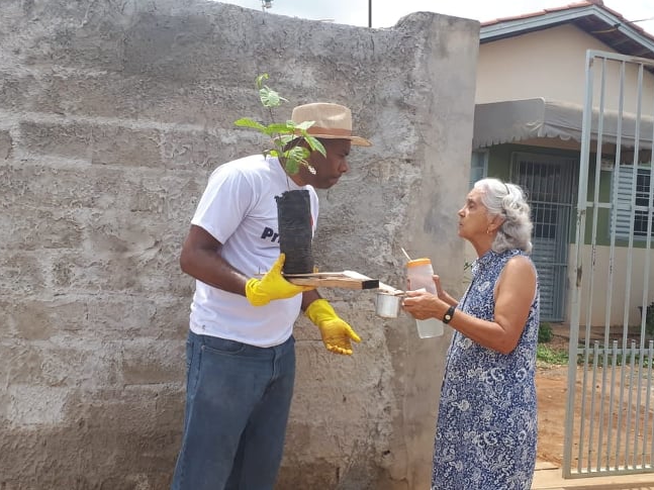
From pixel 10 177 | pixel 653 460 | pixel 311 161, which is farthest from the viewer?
pixel 653 460

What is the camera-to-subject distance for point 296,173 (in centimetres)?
246

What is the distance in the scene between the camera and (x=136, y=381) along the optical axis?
10.3ft

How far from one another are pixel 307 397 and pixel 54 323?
117cm

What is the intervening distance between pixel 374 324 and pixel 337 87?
1159 mm

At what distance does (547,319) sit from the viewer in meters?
10.1

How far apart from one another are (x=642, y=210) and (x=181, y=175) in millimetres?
2655

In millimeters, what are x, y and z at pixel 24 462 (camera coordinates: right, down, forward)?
(-1262, 909, 3019)

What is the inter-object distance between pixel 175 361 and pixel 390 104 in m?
1.57

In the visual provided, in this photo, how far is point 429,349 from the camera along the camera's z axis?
351 cm

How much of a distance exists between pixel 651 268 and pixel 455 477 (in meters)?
8.48

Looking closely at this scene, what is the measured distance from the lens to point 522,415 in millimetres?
2536

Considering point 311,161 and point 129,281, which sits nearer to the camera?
point 311,161

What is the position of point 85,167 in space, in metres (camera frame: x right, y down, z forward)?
(-1.02, -0.33, 3.04)

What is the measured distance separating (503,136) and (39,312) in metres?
6.97

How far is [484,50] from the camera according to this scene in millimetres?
10149

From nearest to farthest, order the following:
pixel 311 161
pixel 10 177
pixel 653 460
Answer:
pixel 311 161 → pixel 10 177 → pixel 653 460

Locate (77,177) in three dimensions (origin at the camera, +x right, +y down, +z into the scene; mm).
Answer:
(-1052, -286, 3033)

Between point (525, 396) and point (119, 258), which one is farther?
point (119, 258)

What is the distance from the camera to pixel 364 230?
3397 mm

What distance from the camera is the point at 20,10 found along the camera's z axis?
2.97 metres

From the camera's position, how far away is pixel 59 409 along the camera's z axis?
3.04 metres

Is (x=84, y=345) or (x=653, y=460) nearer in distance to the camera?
(x=84, y=345)
